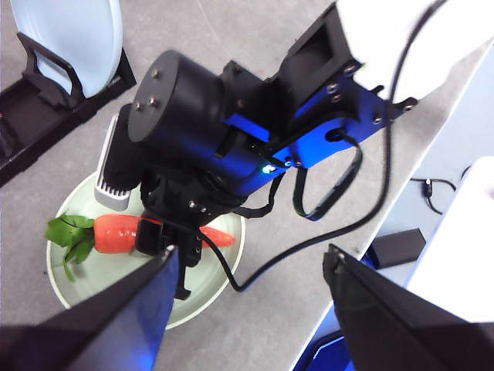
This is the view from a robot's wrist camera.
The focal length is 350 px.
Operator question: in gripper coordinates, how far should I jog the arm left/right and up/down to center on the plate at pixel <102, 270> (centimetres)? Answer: 15.8 to the left and 14.0 down
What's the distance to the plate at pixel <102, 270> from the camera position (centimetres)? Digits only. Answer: 36.8
